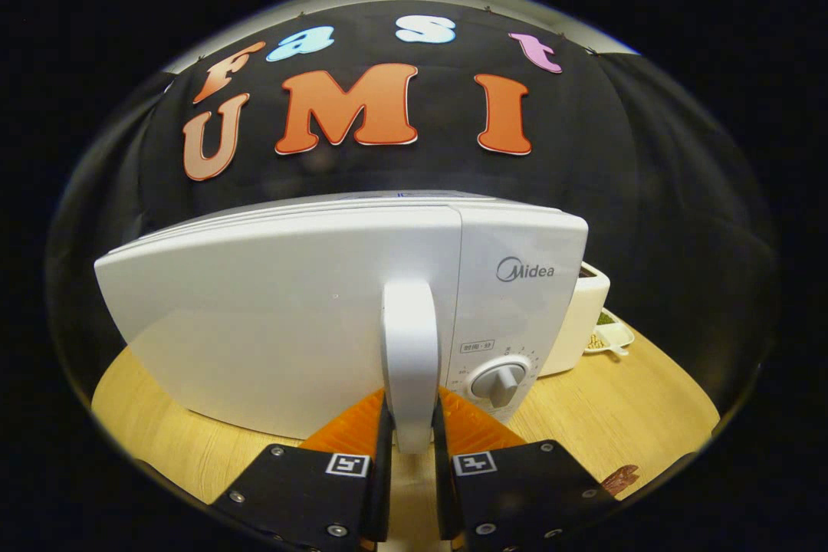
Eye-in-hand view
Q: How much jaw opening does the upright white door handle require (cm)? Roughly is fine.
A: 2 cm
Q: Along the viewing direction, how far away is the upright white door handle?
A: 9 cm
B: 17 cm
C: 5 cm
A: A
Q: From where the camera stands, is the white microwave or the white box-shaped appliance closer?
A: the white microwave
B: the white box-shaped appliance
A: A
